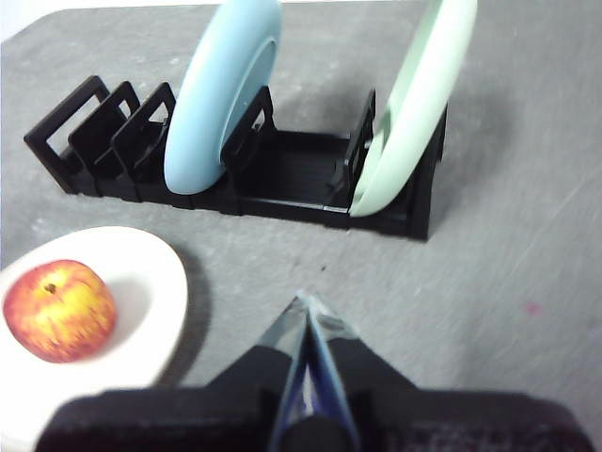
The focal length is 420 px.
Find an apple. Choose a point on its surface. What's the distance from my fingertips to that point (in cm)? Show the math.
Where the fingertips would meet: at (308, 306), depth ≈ 13.4 cm
Apple: at (59, 306), depth ≈ 30.1 cm
Forward = object depth - fingertip depth = 30.1 - 13.4 = 16.7 cm
Right of the fingertips ≈ -17.6 cm
Down from the fingertips ≈ 3.2 cm
Straight-line distance = sqrt(forward^2 + right^2 + down^2) = sqrt(16.7^2 + (-17.6)^2 + 3.2^2) = 24.5 cm
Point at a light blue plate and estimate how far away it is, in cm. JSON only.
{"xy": [230, 66], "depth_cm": 29.9}
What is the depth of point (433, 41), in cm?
24.0
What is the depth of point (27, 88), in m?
0.68
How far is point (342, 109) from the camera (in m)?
0.51
